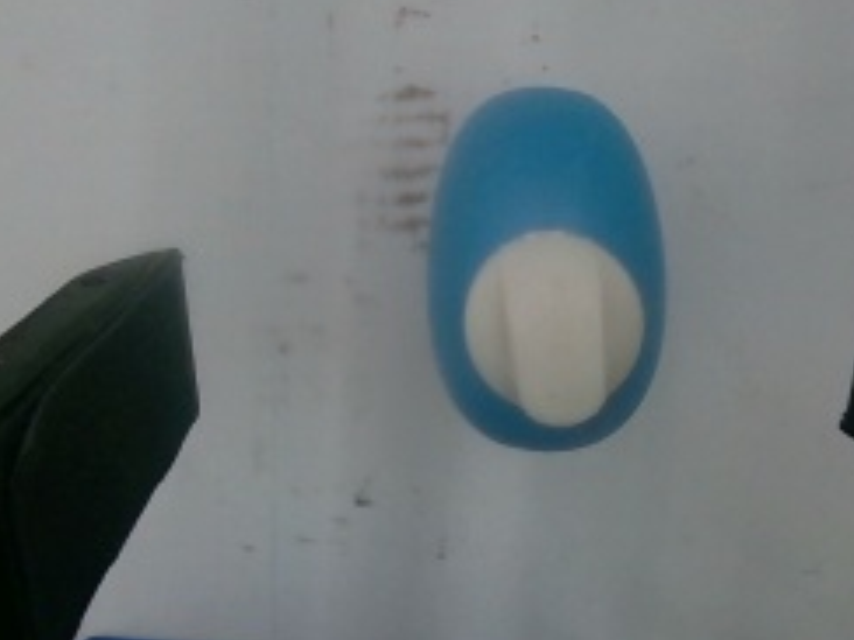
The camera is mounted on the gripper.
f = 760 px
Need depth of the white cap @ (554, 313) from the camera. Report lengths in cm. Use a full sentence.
As far as I can tell, the white cap @ (554, 313) is 13.5 cm from the camera.
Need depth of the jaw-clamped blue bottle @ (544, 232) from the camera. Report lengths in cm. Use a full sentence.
As far as I can tell, the jaw-clamped blue bottle @ (544, 232) is 14.5 cm from the camera.
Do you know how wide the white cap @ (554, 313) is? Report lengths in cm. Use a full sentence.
For the white cap @ (554, 313), the width is 3.3 cm.
